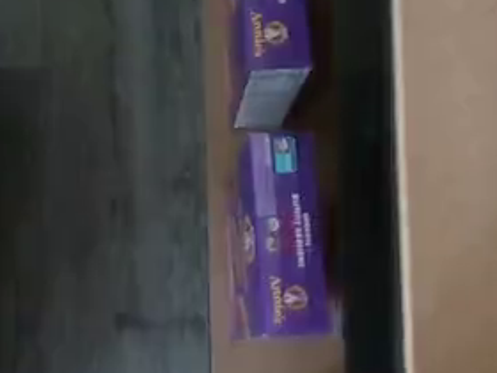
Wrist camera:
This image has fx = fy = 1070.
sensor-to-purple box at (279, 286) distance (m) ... 0.718
